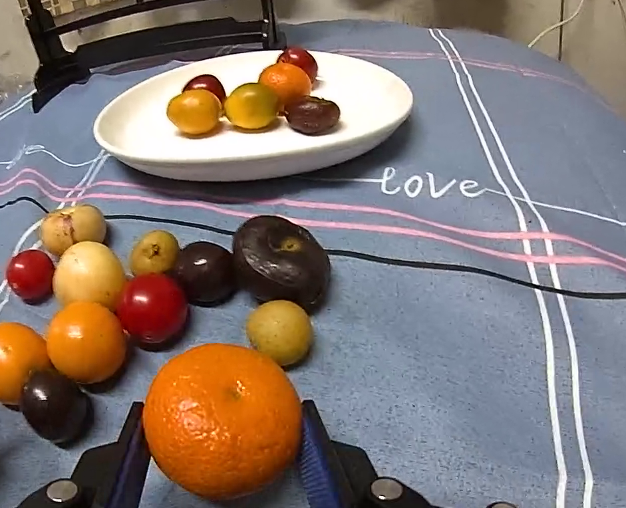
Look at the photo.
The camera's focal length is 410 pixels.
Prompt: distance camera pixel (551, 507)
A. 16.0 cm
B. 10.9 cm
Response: B

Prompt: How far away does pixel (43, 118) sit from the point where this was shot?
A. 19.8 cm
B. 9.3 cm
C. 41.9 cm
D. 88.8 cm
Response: C

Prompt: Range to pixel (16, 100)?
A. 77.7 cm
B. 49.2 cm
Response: B

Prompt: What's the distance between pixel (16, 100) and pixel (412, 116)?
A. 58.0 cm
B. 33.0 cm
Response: A

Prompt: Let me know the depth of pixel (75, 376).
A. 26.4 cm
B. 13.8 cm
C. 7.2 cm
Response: B

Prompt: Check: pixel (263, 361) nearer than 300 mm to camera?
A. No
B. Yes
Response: B

